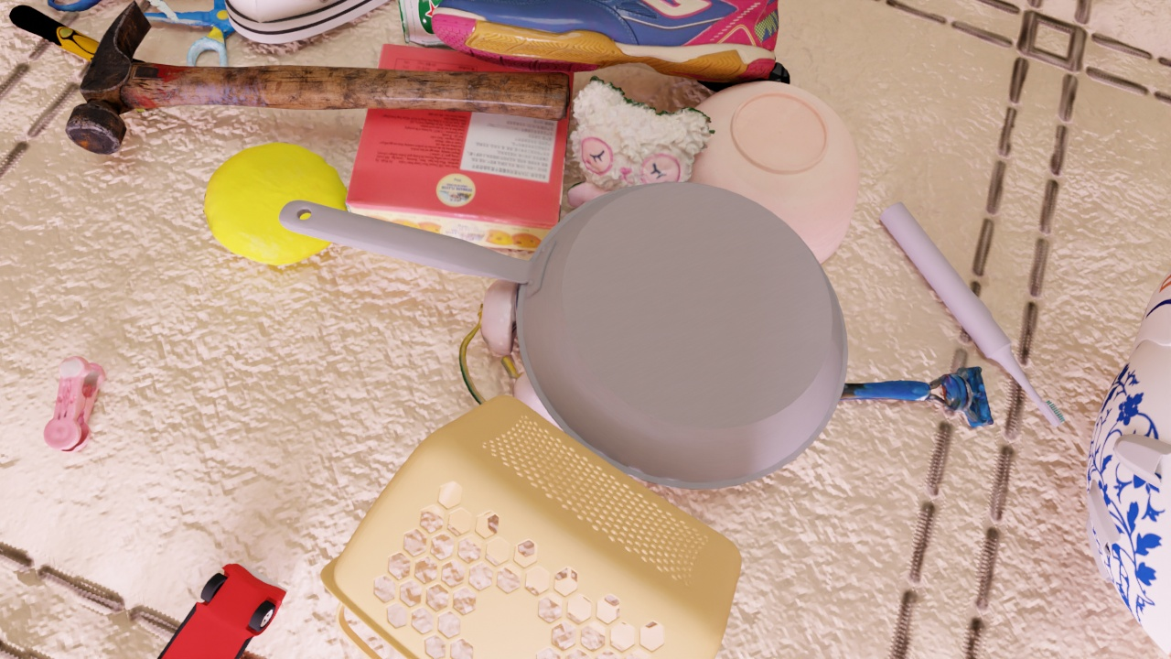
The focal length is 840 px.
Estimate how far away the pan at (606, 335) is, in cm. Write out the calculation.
Opposite edges: (302, 202), (700, 489)
Physical size ≈ 28.9 cm
Size in the image = sqrt((700 - 302)^2 + (489 - 202)^2) = 491 px
Depth = focal length * physical size / size in the image = 840 * 28.9 / 491 = 49.4 cm
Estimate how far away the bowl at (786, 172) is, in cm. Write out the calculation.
Opposite edges: (697, 106), (855, 207)
Physical size ≈ 13.2 cm
Size in the image = sqrt((855 - 697)^2 + (207 - 106)^2) = 188 px
Depth = focal length * physical size / size in the image = 840 * 13.2 / 188 = 59.0 cm
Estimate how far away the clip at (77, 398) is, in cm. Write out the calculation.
Opposite edges: (85, 359), (60, 450)
Physical size ≈ 5.7 cm
Size in the image = sqrt((85 - 60)^2 + (450 - 359)^2) = 94 px
Depth = focal length * physical size / size in the image = 840 * 5.7 / 94 = 50.9 cm
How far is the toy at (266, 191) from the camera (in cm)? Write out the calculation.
Opposite edges: (203, 205), (346, 206)
Physical size ≈ 9.6 cm
Size in the image = sqrt((346 - 203)^2 + (206 - 205)^2) = 143 px
Depth = focal length * physical size / size in the image = 840 * 9.6 / 143 = 56.4 cm
